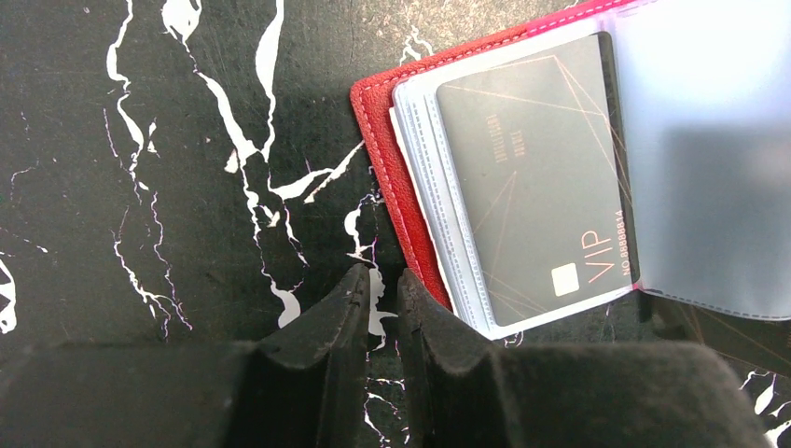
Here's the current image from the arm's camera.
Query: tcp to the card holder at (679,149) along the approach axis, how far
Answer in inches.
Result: 0.6 inches
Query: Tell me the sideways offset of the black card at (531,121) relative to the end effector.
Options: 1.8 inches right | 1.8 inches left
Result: 1.8 inches right
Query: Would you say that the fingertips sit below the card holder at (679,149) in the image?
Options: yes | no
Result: yes
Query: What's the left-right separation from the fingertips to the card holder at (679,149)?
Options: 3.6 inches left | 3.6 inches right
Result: 3.6 inches right
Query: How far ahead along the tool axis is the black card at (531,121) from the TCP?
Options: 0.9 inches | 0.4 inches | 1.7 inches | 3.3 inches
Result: 0.9 inches
